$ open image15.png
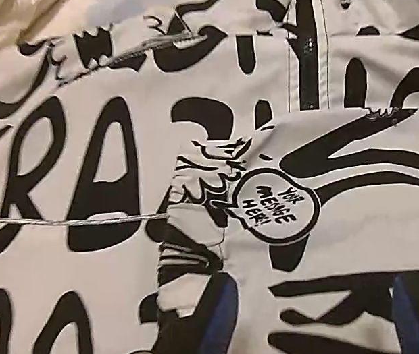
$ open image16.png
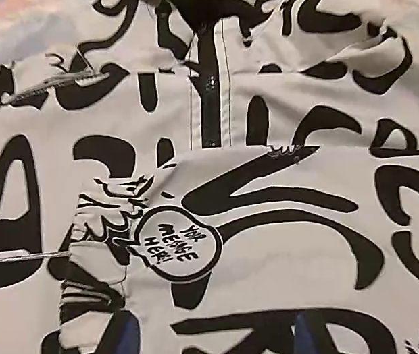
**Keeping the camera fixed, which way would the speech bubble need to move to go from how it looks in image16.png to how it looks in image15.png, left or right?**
Right.

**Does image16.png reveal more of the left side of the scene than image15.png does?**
No.

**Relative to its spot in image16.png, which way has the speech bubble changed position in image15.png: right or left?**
Right.

